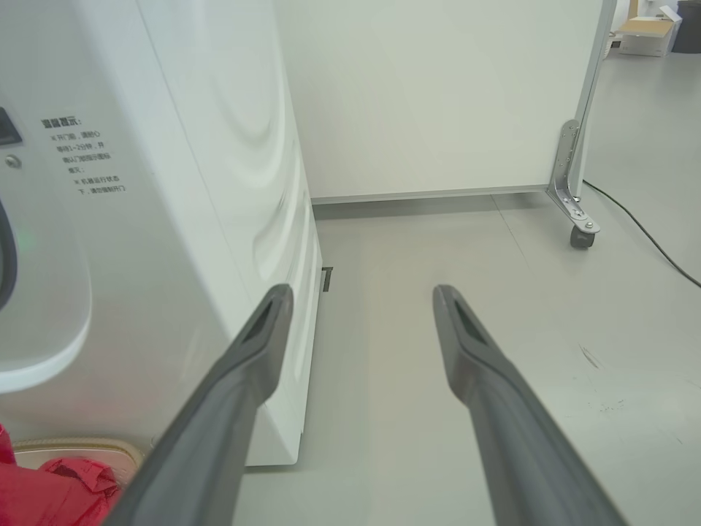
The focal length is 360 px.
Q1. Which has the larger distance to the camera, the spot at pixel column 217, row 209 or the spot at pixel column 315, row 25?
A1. The spot at pixel column 315, row 25

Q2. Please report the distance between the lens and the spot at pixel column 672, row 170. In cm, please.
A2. 102.2 centimeters

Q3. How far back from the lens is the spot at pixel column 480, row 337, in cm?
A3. 8.6 centimeters

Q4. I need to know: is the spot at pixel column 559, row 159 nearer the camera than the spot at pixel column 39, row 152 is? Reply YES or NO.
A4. NO

